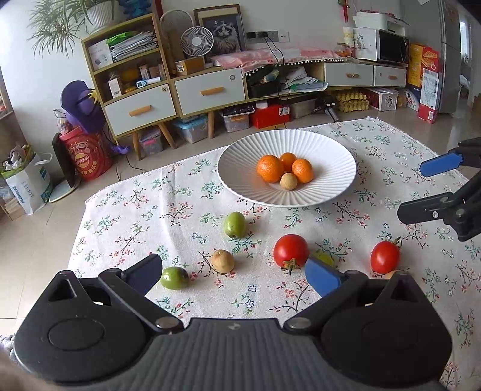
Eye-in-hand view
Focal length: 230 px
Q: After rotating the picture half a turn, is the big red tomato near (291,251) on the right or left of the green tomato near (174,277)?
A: left
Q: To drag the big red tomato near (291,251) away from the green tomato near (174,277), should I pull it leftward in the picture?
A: no
